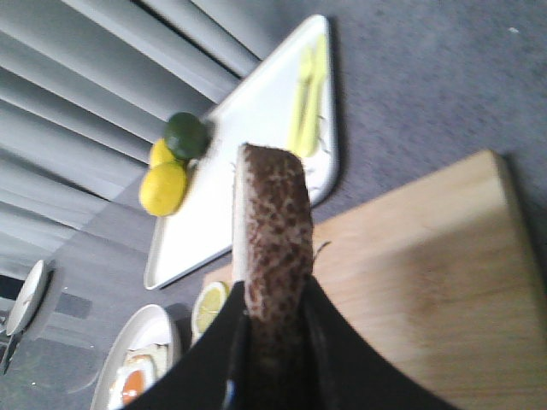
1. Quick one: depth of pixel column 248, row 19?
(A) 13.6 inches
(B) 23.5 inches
(B)
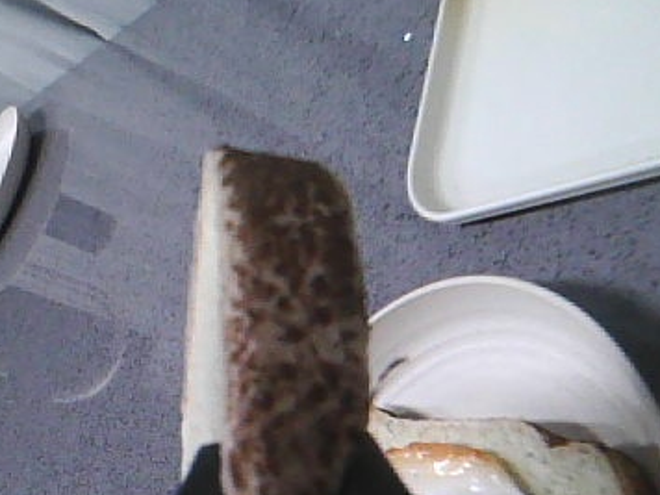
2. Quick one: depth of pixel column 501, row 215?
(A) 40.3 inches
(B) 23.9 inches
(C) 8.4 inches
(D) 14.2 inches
(D)
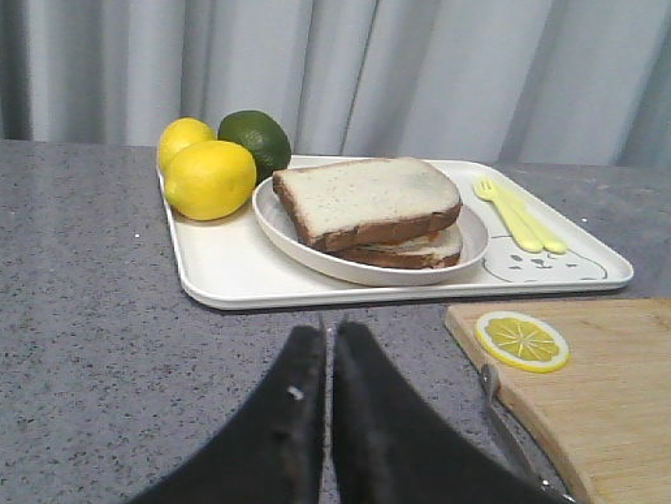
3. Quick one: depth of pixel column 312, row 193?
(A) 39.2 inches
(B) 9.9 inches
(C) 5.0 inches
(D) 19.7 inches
(D)
